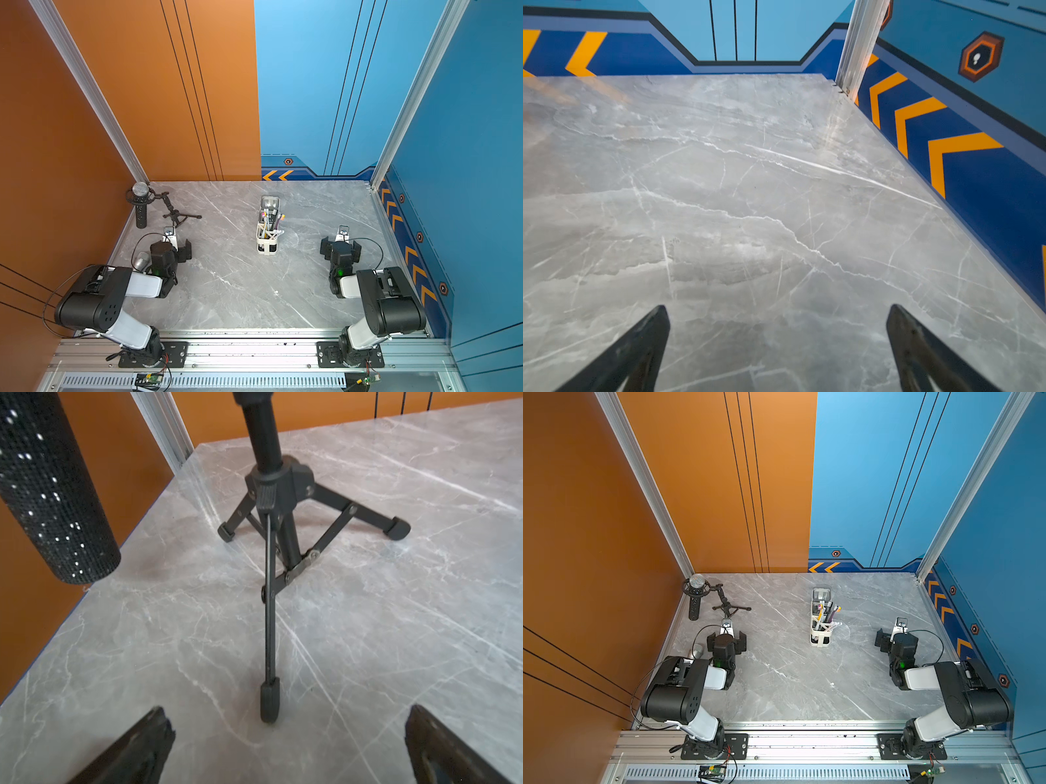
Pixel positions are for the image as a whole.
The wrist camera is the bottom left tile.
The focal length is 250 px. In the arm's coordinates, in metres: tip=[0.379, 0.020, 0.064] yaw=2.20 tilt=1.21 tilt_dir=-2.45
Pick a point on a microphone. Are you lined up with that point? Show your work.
Microphone: at (30, 477)
Spot straight below the gripper: (304, 746)
Offset right in the image ≈ -0.107 m
Offset up in the image ≈ 0.081 m
Image right, in the arm's axes = (cos(yaw), sin(yaw)) = (cos(2.20), sin(2.20)) = (-0.589, 0.808)
Image up, in the arm's axes = (-sin(yaw), cos(yaw)) = (-0.808, -0.589)
Move = offset right · image right + offset up · image up = -0.107 · (-0.589, 0.808) + 0.081 · (-0.808, -0.589) = (-0.002, -0.134) m
Goal = tip + move = (0.379, 0.020) + (-0.002, -0.134) = (0.377, -0.114) m
Length of the move = √((-0.002)² + (-0.134)²) = 0.134 m
Lined up (within 0.02 m)? 0.134 ≥ 0.02, so no
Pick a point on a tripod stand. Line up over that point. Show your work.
Tripod stand: at (289, 489)
Spot straight below the gripper: (304, 746)
Offset right in the image ≈ 0.006 m (as if seen from straight overhead; perspective puts the point's pixel left of the landing spot)
Offset up in the image ≈ 0.101 m
Image right, in the arm's axes = (cos(yaw), sin(yaw)) = (cos(2.20), sin(2.20)) = (-0.589, 0.808)
Image up, in the arm's axes = (-sin(yaw), cos(yaw)) = (-0.808, -0.589)
Move = offset right · image right + offset up · image up = 0.006 · (-0.589, 0.808) + 0.101 · (-0.808, -0.589) = (-0.085, -0.055) m
Goal = tip + move = (0.379, 0.020) + (-0.085, -0.055) = (0.294, -0.035) m
Length of the move = √((-0.085)² + (-0.055)²) = 0.101 m
Lined up to begin with (within 0.02 m)? 0.101 ≥ 0.02, so no
